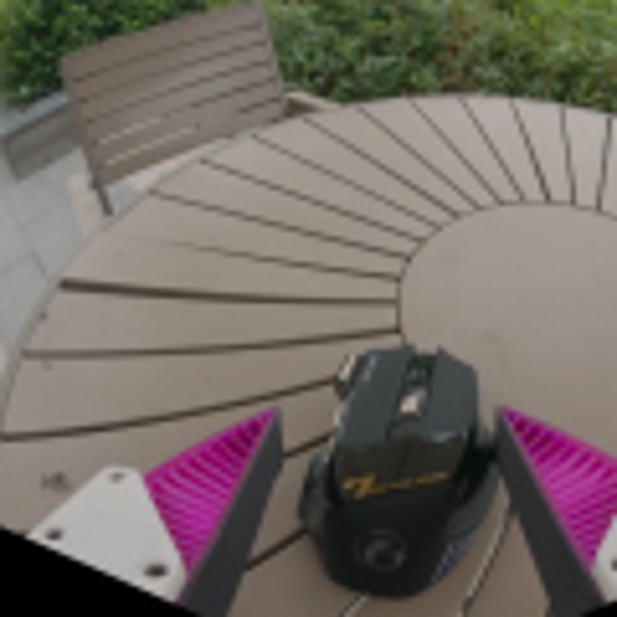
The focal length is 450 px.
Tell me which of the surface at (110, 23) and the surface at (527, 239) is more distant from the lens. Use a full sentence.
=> From the camera's viewpoint, the farther of the surface at (110, 23) and the surface at (527, 239) is the surface at (110, 23).
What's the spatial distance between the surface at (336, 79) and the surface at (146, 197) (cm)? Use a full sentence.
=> The actual distance between the surface at (336, 79) and the surface at (146, 197) is close to 208.1 cm.
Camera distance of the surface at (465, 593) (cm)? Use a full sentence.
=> The camera sees the surface at (465, 593) at a depth of 15.7 cm.
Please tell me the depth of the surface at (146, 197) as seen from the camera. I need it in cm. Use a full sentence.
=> In this image, the depth of the surface at (146, 197) is roughly 42.5 cm.
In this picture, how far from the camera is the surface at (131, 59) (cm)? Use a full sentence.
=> Looking through the camera, the surface at (131, 59) is about 78.0 cm away.
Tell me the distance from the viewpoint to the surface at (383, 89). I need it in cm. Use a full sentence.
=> From where the picture was taken, the surface at (383, 89) is about 197.9 cm away.
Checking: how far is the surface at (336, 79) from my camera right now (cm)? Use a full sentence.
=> The surface at (336, 79) appears at a camera distance of 216.9 cm.
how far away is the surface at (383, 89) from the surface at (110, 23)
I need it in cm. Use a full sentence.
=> Between the surface at (110, 23) and the surface at (383, 89), the distance is 209.3 cm.
